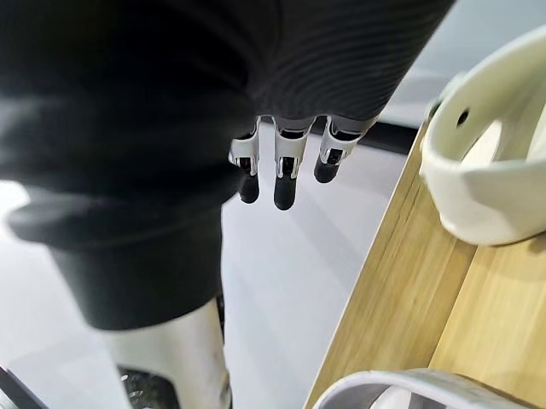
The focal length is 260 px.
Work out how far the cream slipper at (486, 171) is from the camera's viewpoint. 0.094 m from the camera.
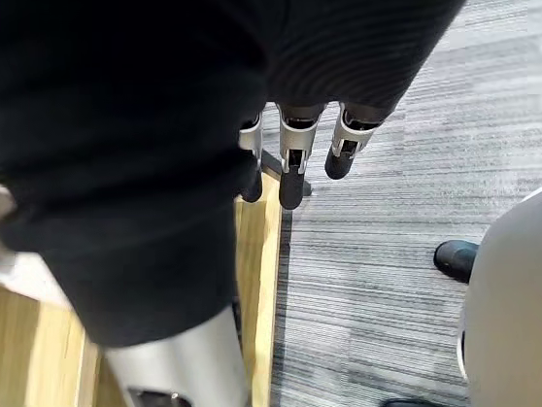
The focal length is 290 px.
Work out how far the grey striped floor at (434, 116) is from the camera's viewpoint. 0.547 m from the camera.
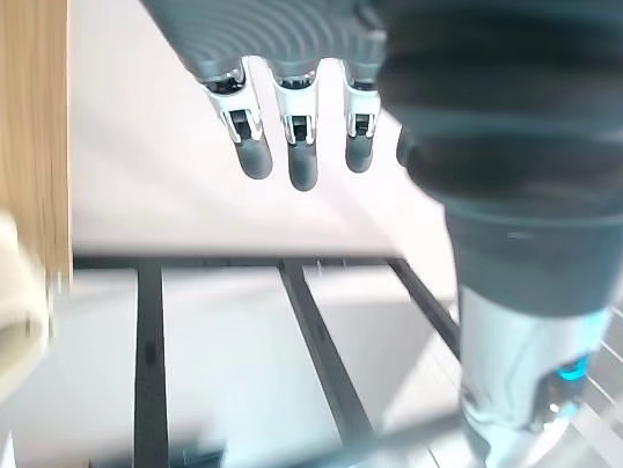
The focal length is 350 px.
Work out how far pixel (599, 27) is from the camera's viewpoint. 0.036 m from the camera.
